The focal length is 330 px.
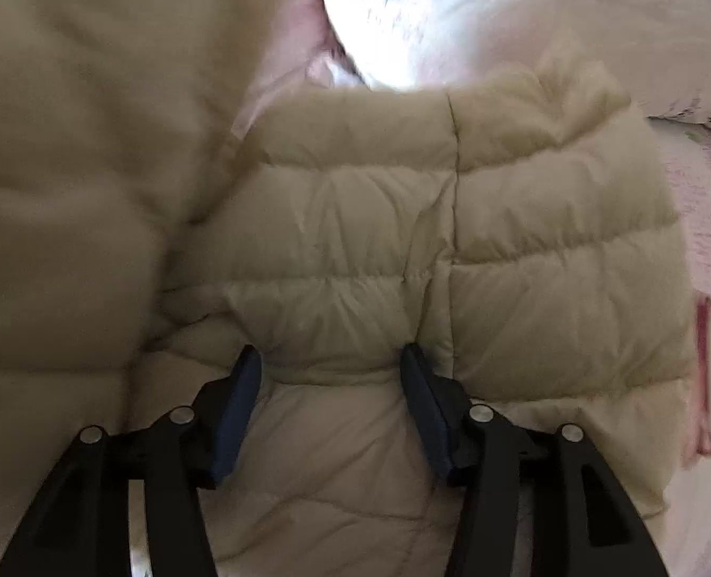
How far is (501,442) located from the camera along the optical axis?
62 mm

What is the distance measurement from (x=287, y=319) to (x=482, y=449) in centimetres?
7.1

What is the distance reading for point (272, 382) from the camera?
0.371 feet

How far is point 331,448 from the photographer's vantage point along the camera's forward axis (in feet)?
0.29

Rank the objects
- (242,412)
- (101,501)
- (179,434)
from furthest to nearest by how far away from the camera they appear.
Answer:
(242,412)
(179,434)
(101,501)

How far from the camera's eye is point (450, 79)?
204 mm

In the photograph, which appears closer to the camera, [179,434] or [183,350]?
[179,434]

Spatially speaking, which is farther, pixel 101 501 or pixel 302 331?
pixel 302 331

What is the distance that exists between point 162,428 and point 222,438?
0.01 m

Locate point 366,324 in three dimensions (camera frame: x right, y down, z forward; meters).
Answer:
(0.004, 0.011, 0.104)

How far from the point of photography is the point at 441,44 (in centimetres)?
18.5

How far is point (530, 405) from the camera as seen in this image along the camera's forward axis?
8.2 cm

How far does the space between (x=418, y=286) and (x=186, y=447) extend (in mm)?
81

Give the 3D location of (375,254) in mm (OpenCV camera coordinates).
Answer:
(7, -11, 106)

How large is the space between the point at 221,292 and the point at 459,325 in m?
0.08

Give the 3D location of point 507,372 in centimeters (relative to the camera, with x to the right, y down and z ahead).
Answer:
(4.5, 2.5, 8.8)

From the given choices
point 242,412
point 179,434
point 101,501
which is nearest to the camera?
point 101,501

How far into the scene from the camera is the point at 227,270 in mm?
109

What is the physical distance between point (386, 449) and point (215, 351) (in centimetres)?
6.7

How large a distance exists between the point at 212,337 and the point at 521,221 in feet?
0.36

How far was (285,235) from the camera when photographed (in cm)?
10.6

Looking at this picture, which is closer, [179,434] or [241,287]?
[179,434]

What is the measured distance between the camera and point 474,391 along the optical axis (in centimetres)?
9.5
